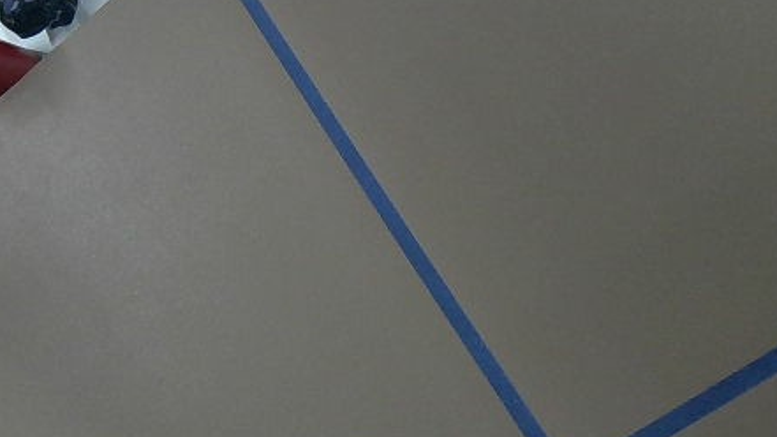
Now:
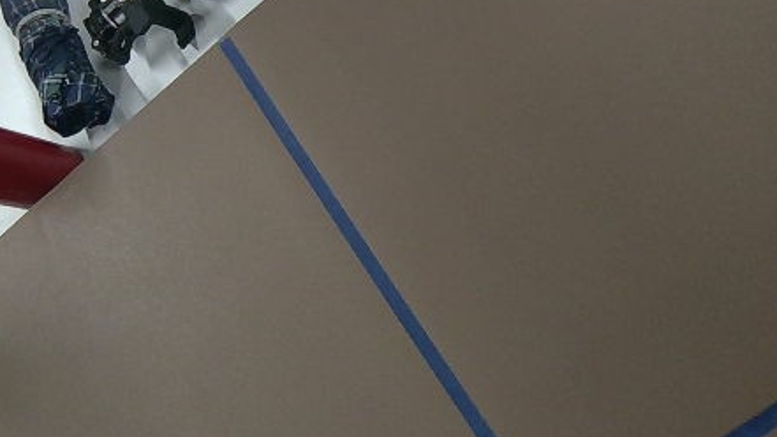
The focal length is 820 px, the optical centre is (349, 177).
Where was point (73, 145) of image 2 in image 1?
[32, 47]
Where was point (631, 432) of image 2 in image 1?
[647, 358]
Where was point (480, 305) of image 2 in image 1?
[483, 220]
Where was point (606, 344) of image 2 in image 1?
[623, 263]
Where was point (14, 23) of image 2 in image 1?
out of view
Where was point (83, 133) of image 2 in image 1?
[44, 34]
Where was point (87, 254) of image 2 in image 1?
[47, 162]
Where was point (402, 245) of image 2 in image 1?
[398, 154]
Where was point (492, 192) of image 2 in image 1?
[501, 96]
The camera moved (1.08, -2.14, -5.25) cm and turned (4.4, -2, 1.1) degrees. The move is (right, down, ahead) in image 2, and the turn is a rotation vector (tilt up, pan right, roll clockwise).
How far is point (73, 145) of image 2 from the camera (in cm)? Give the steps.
Same point in image 1: (32, 47)
Lens distortion: small
Without the rotation = (32, 47) rotated by (-4.4, 2, -1.1) degrees = (65, 118)
Parallax in y = 118 - 145 = -27 px
Pixels from centre = 118 - 177 = -59 px
Depth = (focal length * move down - pixels from centre * move ahead) / parallax = (820 * (-2.14) - (-59) * (-5.25)) / (-27) = (-1754.8 - 309.75) / (-27) = -2064.55 / (-27) = 76.5 cm
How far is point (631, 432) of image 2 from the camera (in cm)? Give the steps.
Same point in image 1: (647, 358)
Lens distortion: small
Without the rotation = (647, 358) rotated by (-4.4, 2, -1.1) degrees = (690, 422)
Parallax in x = 690 - 631 = 59 px
Pixels from centre = 690 - 349 = 341 px
Depth = (focal length * move right - pixels from centre * move ahead) / parallax = (820 * 1.08 - 341 * (-5.25)) / 59 = (885.6 - (-1790.25)) / 59 = 2675.85 / 59 = 45.4 cm
